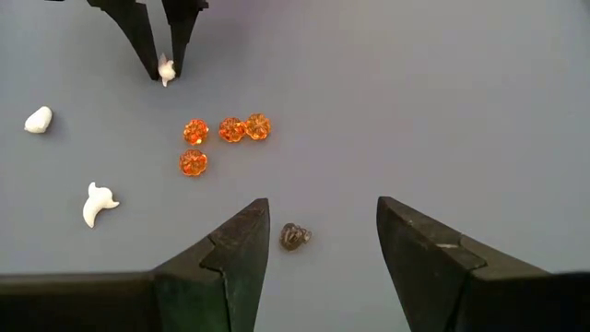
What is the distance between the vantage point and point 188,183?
0.834 ft

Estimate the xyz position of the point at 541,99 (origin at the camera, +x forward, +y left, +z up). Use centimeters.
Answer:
(29.7, -24.8, 6.8)

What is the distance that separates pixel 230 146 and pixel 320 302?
14.8 centimetres

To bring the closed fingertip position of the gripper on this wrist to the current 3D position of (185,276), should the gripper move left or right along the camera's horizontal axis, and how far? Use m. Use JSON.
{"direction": "left", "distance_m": 0.031}

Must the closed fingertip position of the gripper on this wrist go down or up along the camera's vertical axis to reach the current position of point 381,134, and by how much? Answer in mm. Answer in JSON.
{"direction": "up", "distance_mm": 49}

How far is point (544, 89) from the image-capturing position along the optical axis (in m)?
0.302

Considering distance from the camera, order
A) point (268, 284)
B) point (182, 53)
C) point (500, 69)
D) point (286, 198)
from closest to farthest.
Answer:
point (268, 284) < point (286, 198) < point (182, 53) < point (500, 69)

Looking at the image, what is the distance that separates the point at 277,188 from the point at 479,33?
0.286m

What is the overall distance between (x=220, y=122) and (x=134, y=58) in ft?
0.400

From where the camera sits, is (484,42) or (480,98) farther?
(484,42)

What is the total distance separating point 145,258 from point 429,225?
0.218 meters

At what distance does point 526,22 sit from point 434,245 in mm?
401

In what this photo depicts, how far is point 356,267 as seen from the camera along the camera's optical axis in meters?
0.231

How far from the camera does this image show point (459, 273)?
0.060m

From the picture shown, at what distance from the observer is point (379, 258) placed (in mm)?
234

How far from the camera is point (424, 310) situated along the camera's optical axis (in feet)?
0.247

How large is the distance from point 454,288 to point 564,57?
39.0cm

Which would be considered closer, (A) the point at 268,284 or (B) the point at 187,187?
(A) the point at 268,284

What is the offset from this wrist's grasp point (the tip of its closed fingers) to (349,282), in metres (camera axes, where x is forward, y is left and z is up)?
(0.117, -0.032, -0.069)

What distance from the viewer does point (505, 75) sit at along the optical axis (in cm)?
30.8

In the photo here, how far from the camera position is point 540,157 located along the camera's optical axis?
0.272 meters

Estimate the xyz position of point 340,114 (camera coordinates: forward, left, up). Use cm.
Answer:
(28.4, -4.5, 4.9)

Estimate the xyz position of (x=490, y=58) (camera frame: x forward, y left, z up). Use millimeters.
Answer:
(317, -210, 115)

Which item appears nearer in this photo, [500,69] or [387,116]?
[387,116]

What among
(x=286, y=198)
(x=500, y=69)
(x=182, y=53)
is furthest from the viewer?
(x=500, y=69)

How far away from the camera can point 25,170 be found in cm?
25.6

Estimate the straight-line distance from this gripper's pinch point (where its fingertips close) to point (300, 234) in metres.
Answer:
0.127
